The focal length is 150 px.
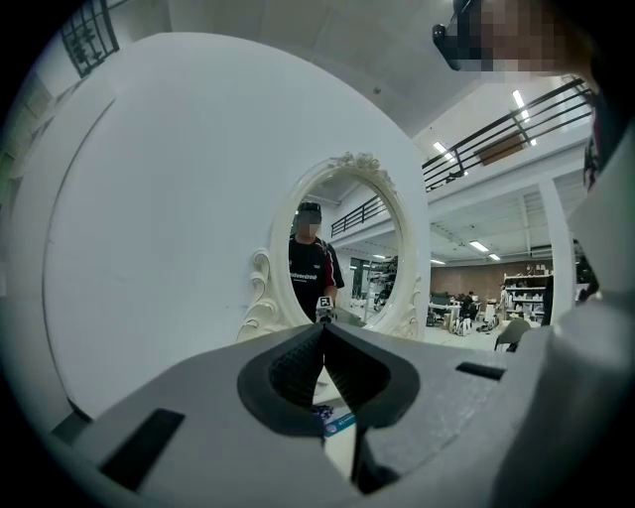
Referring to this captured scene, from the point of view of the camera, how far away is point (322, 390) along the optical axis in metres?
0.286

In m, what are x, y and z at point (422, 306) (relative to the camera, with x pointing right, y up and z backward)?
(0.469, -0.247, -0.583)

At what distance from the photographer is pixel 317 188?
458 millimetres

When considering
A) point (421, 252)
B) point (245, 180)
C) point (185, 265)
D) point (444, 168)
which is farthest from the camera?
point (444, 168)

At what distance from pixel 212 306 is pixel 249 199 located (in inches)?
12.33

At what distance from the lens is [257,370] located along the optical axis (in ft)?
0.170

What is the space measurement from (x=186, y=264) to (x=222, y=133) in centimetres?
43.6

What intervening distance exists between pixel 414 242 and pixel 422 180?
47.3 cm

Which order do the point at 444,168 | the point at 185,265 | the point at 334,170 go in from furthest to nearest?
the point at 444,168 → the point at 334,170 → the point at 185,265

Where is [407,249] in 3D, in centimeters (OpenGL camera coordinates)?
(36.0, 0.9, -56.1)

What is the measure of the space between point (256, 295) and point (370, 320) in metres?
0.410

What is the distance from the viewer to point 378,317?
50.9cm

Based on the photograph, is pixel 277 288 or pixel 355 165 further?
pixel 355 165

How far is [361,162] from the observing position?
0.489m

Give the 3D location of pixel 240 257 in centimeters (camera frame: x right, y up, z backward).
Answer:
(-21.3, -1.5, -38.1)

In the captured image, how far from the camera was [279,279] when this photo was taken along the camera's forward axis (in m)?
0.371

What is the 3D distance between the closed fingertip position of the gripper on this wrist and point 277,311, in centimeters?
29.6

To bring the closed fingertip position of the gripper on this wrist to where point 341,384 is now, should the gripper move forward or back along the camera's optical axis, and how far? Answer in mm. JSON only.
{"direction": "back", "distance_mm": 28}

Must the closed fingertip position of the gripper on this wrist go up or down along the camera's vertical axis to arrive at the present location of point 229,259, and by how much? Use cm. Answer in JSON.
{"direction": "up", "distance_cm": 3.3}

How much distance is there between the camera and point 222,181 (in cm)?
37.1

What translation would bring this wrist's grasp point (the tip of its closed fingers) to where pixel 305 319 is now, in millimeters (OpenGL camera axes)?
(-45, -130, -270)

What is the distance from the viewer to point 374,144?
0.593 meters

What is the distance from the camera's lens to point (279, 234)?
388 mm

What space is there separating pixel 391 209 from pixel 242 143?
604 millimetres

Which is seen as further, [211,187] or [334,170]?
[334,170]

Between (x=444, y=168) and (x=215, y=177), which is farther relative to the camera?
(x=444, y=168)

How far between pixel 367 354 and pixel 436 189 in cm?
323.5
